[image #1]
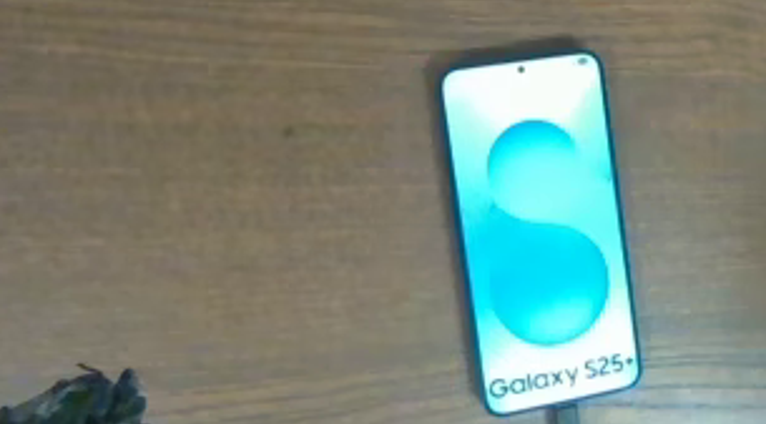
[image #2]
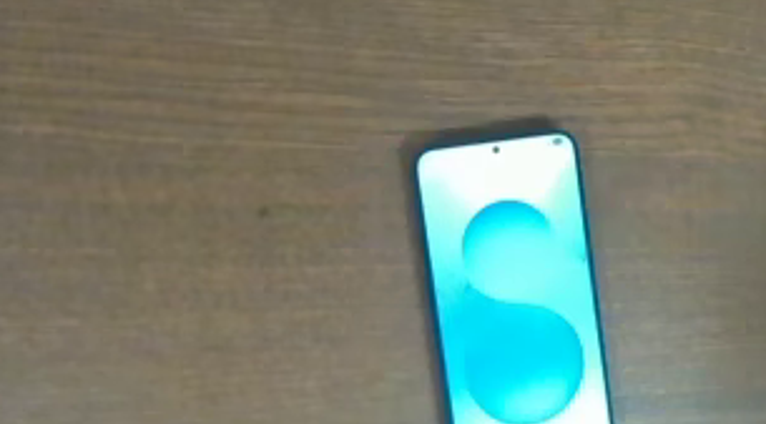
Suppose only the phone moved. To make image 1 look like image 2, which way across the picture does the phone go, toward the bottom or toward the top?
toward the bottom
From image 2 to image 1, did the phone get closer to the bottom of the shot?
no
